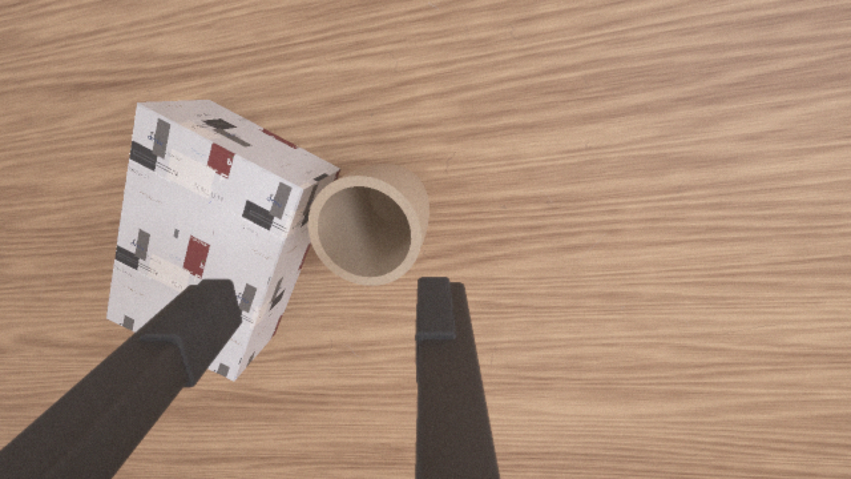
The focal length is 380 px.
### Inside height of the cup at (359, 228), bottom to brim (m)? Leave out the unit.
0.05

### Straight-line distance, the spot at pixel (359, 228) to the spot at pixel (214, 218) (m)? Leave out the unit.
0.06

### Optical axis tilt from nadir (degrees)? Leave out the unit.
23

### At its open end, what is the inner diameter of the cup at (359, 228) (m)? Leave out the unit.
0.04

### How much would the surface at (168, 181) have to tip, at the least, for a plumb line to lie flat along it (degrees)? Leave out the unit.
90

